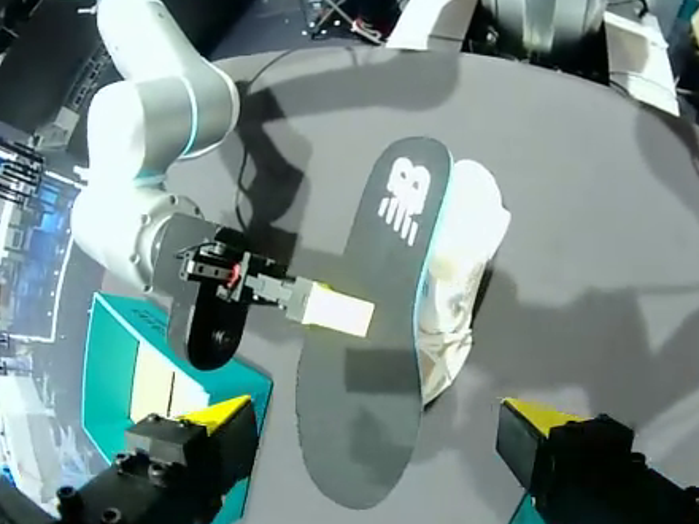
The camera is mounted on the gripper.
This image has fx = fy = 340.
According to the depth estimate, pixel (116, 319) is 55.8 centimeters from the camera.
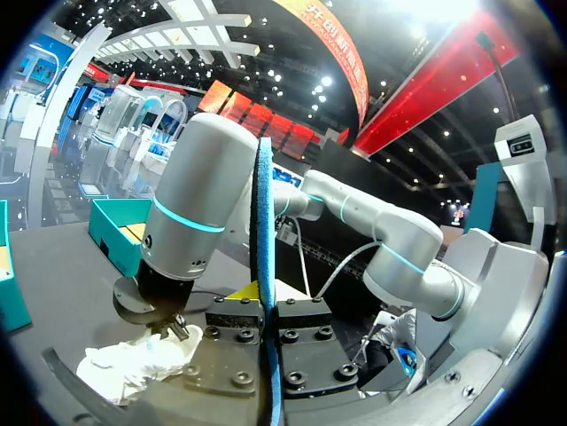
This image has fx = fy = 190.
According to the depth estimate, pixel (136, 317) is 15.4 centimeters from the camera.
